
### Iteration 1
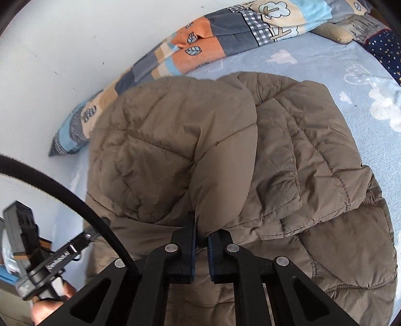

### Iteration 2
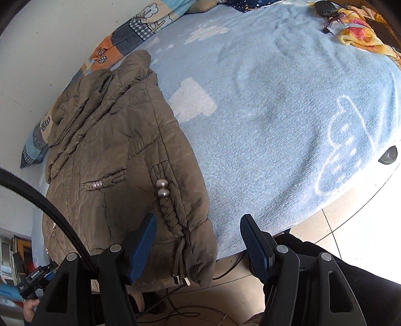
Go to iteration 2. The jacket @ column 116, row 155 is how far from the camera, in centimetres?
19.0 cm
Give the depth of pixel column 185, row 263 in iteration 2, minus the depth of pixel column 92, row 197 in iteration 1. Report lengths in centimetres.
-3.9 cm
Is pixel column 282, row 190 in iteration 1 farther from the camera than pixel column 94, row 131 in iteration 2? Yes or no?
no
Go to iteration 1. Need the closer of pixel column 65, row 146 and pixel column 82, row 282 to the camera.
pixel column 82, row 282
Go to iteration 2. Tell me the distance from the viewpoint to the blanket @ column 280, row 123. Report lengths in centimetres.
15.9 cm
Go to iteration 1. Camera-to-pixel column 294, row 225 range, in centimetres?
12.4 cm
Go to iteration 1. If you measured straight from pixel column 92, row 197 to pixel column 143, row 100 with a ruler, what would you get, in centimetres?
13.6 cm
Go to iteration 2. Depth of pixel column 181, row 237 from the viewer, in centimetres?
13.6 cm
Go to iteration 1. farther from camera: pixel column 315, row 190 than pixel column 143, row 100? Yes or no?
no
